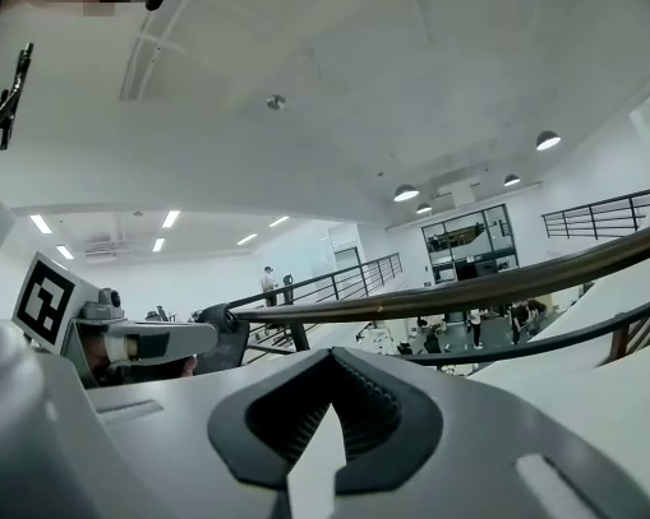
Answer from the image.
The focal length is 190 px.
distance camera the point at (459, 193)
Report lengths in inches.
~206.0 inches

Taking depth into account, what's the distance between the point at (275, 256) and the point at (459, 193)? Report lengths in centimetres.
~667.1 centimetres

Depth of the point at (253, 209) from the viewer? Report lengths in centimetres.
~281.0 centimetres

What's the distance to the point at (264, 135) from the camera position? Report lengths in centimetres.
~272.8 centimetres

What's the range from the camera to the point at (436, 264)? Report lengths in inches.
~264.7 inches

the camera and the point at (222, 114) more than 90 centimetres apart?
yes

